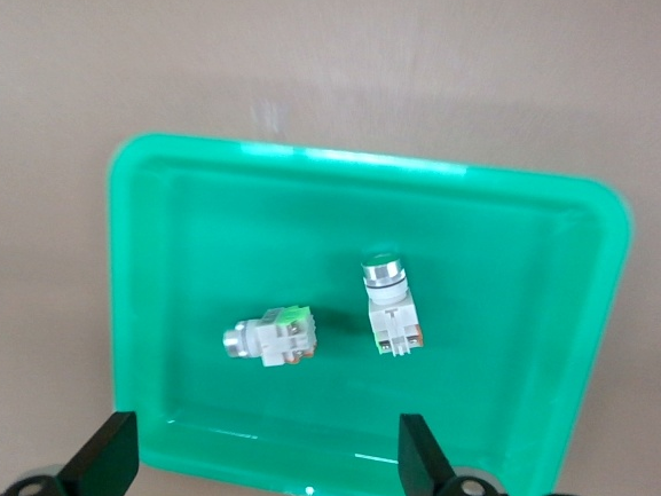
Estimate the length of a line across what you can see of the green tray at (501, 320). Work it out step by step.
Real size ≈ 34.8 cm
Edge pixels: (112, 303), (594, 358)
Size in pixels = √((594 − 112)² + (358 − 303)²) = 485 px
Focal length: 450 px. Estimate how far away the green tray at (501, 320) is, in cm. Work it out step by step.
Distance = focal length × real size ÷ size in pixels = 450 × 34.8 ÷ 485 = 32.3 cm
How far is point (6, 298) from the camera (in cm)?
39.1
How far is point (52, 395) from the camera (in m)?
0.415
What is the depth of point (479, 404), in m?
0.347
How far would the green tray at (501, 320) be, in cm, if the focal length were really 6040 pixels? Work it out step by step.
Distance = focal length × real size ÷ size in pixels = 6040 × 34.8 ÷ 485 = 433.4 cm
